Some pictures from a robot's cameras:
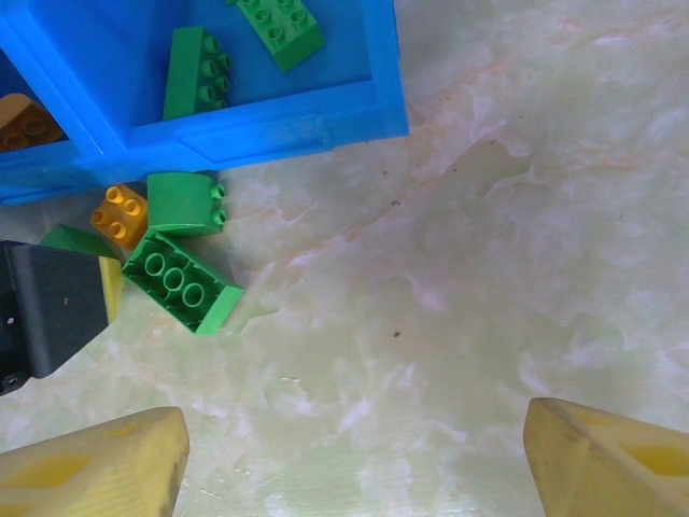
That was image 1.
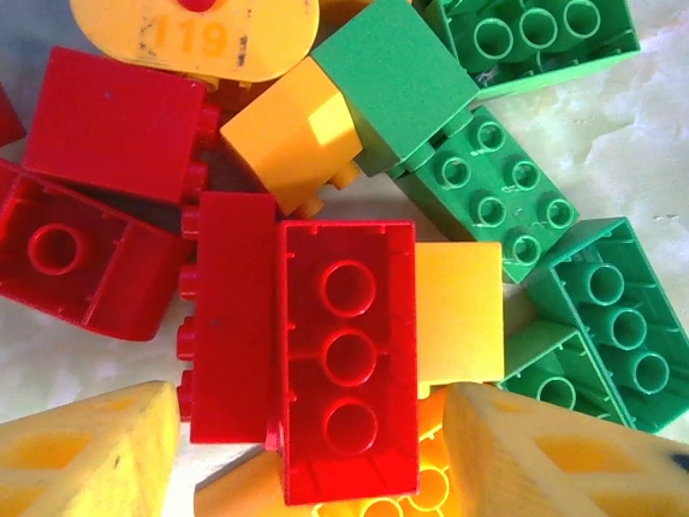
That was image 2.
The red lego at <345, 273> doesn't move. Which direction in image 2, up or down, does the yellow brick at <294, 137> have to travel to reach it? Down.
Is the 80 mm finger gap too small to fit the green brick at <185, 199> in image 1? No.
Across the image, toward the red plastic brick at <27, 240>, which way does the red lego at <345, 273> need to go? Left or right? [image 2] Left.
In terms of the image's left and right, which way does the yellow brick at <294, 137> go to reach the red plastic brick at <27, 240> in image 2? Left.
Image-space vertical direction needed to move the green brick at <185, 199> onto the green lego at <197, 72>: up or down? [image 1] Up.
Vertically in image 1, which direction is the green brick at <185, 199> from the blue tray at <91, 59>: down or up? Down.
